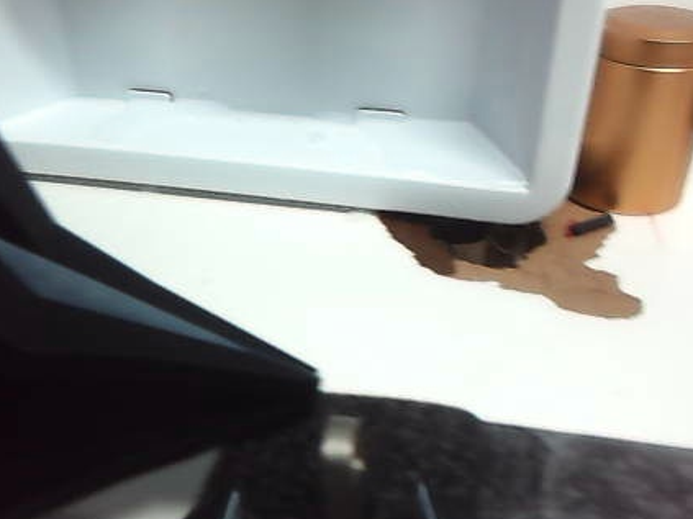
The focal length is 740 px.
(1) Okay, how far behind point (405,302) does point (556,216) sit?
Solution: Point (556,216) sits 4.3 centimetres further back.
(2) Okay, how far behind point (579,379) does point (385,269) sit?
Solution: Point (385,269) sits 4.4 centimetres further back.
(3) Okay, how far behind point (493,13) does point (92,135) sit?
Solution: Point (92,135) sits 5.1 centimetres further back.
(4) Give me the range from the camera to point (154,92).
Solution: That's 31.7 centimetres.
(5) What distance is there between point (405,302) and point (579,379)?
Solution: I get 5.7 centimetres.
(6) Measure the straight-line distance from point (92,135) to point (385,269).
Solution: That's roughly 14.1 centimetres.
(7) Point (154,92) from point (493,13), distance?
Solution: It's about 14.4 centimetres.
